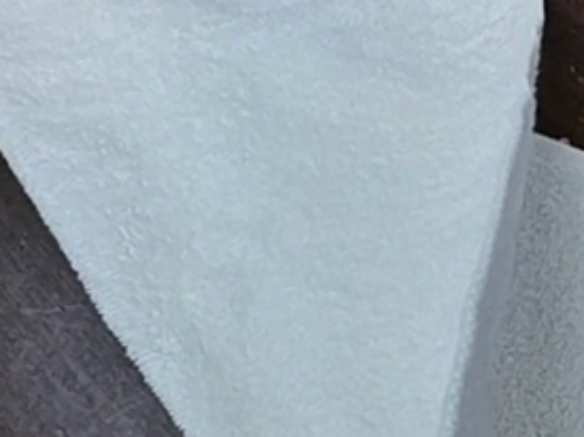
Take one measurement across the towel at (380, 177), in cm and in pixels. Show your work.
Actual span ~ 13.8 cm
Opposite edges: (115, 333), (531, 90)
Span in the image = sqrt((531 - 115)**2 + (333 - 90)**2) = 482 px
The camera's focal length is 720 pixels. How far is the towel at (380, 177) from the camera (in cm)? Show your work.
Distance from the camera = focal length * actual span / span in the image = 720 * 13.8 / 482 = 20.6 cm
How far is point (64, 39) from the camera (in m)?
0.21
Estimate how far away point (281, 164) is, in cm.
20.0
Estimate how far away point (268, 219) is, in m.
0.20
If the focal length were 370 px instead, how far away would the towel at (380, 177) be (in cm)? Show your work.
Distance from the camera = focal length * actual span / span in the image = 370 * 13.8 / 482 = 10.6 cm
